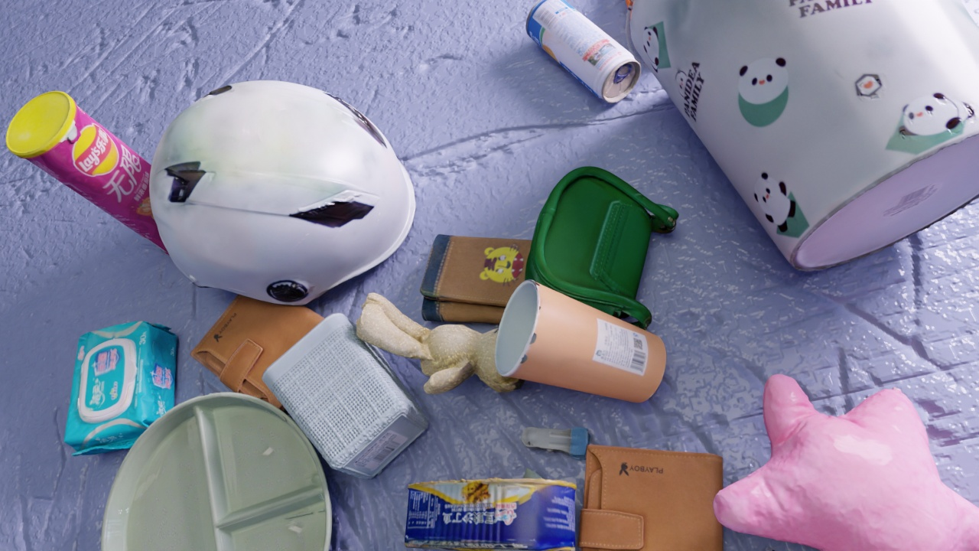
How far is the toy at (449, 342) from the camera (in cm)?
60.9
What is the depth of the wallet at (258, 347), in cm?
70.0
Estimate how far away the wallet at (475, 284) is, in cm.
66.6
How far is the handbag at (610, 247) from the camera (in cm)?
61.7
